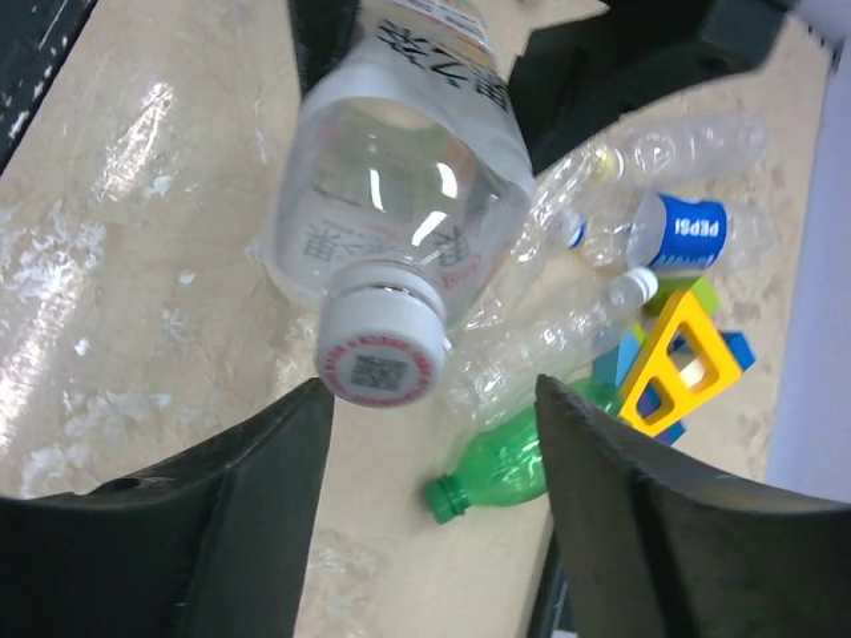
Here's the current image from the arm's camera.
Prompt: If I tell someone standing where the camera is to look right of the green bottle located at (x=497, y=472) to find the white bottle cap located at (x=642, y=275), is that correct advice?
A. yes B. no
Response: A.

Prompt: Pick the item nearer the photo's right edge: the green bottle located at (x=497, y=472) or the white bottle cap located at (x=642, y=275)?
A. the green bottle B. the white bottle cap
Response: B.

